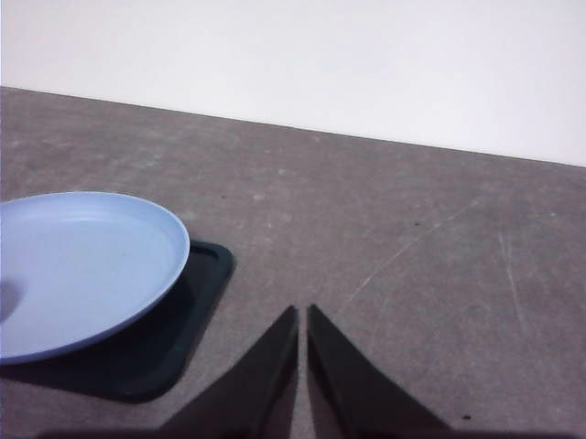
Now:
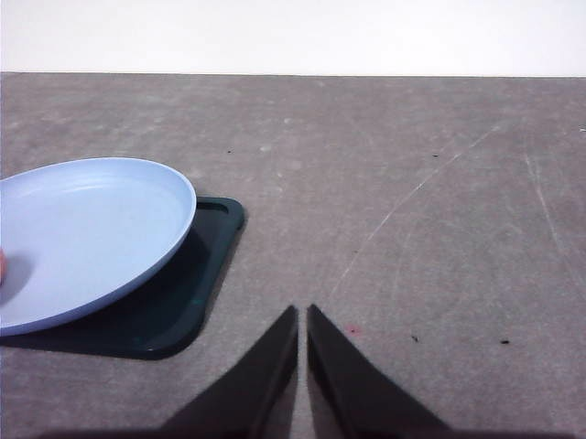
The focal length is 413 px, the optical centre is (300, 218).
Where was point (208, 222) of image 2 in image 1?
[197, 267]
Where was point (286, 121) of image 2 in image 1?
[280, 172]
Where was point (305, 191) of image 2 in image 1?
[292, 245]
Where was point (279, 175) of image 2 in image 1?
[269, 225]
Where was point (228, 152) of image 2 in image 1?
[222, 197]
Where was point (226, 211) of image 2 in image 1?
[216, 258]
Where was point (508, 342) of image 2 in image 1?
[470, 418]
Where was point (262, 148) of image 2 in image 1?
[255, 197]
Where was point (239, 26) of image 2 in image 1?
[246, 77]
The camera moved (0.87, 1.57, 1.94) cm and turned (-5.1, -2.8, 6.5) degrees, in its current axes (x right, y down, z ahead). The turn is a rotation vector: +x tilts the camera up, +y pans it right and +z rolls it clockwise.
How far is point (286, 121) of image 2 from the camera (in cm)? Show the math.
Same point in image 1: (280, 172)
Lens distortion: small
Without the rotation = (280, 172) rotated by (5.1, 2.8, -6.5) degrees = (293, 136)
Disparity in y = 136 − 121 = 15 px
Pixels from centre = 136 − 218 = -82 px
Depth = (focal length × move down − pixels from centre × move ahead) / disparity = (413 × 1.57 − (-82) × 1.94) / 15 = (648.41 − (-159.08)) / 15 = 807.49 / 15 = 53.8 cm
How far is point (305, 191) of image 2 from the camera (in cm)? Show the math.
Same point in image 1: (292, 245)
Lens distortion: small
Without the rotation = (292, 245) rotated by (5.1, 2.8, -6.5) degrees = (313, 208)
Disparity in y = 208 − 191 = 17 px
Pixels from centre = 208 − 218 = -10 px
Depth = (focal length × move down − pixels from centre × move ahead) / disparity = (413 × 1.57 − (-10) × 1.94) / 17 = (648.41 − (-19.4)) / 17 = 667.81 / 17 = 39.3 cm
